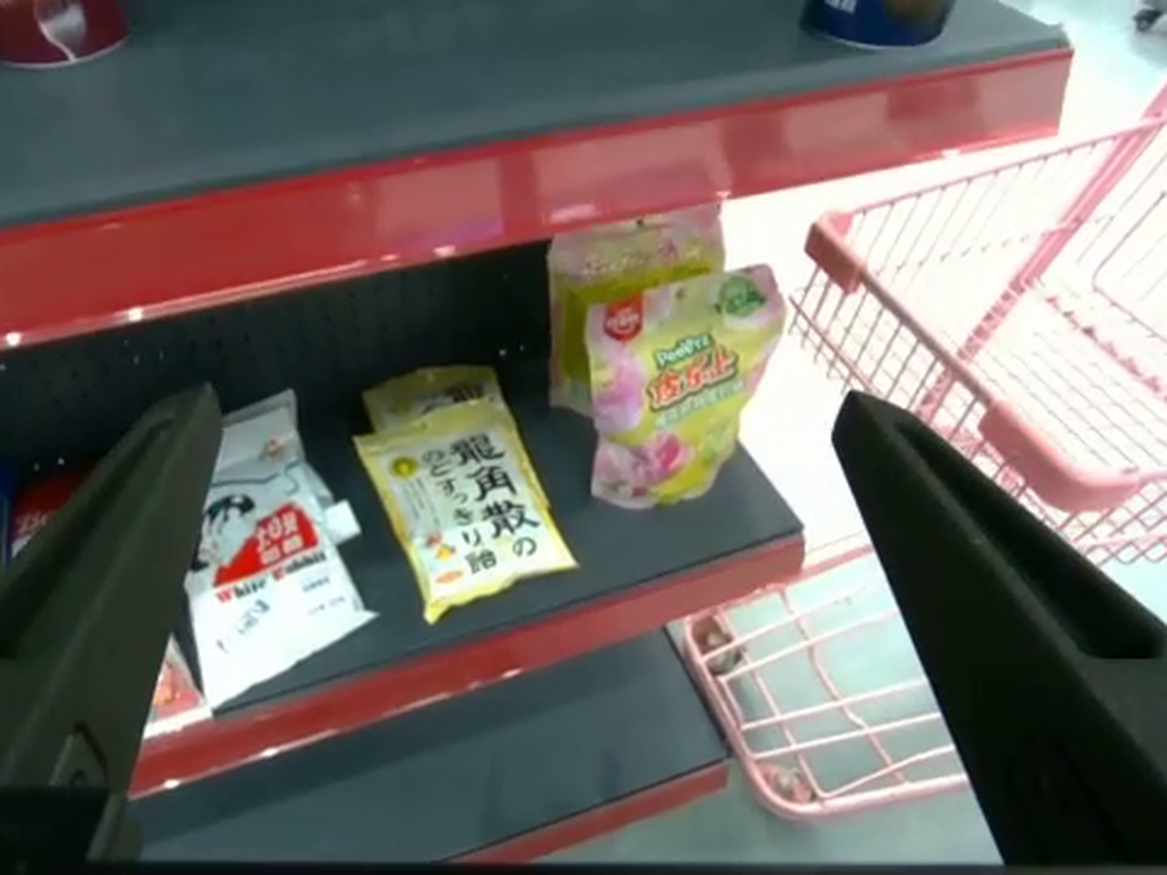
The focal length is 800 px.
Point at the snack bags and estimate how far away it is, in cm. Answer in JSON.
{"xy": [468, 499], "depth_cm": 67.6}
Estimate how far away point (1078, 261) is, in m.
0.789
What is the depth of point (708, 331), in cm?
62.3
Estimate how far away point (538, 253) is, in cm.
73.6
